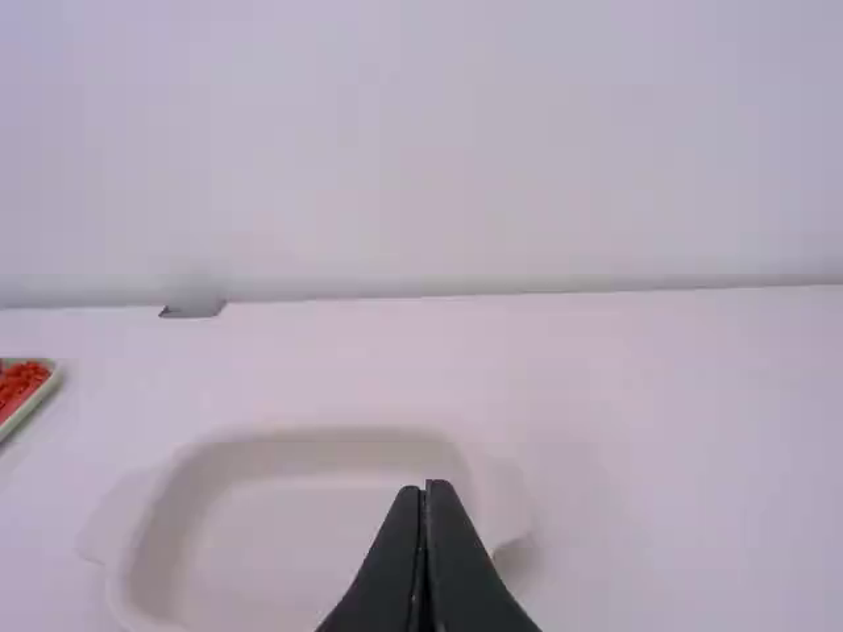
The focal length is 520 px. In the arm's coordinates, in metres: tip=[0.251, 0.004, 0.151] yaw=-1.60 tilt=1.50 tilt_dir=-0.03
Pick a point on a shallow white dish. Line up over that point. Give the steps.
Shallow white dish: pixel (244, 536)
Spot straight below the gripper: below the image
Error right in the image ≈ -0.113 m
Error up in the image ≈ 0.139 m
Image right, in the arm's axes = (cos(yaw), sin(yaw)) = (cos(-1.60), sin(-1.60)) = (-0.029, -1.000)
Image up, in the arm's axes = (-sin(yaw), cos(yaw)) = (1.000, -0.029)
Move = error right × image right + error up × image up = -0.113 × (-0.029, -1.000) + 0.139 × (1.000, -0.029) = (0.142, 0.109) m
Target = tip + move = (0.251, 0.004) + (0.142, 0.109) = (0.393, 0.113) m
Distance to move = √(0.142² + 0.109²) = 0.179 m
Lined up before moving (within 0.02 m)? 0.179 ≥ 0.02, so no
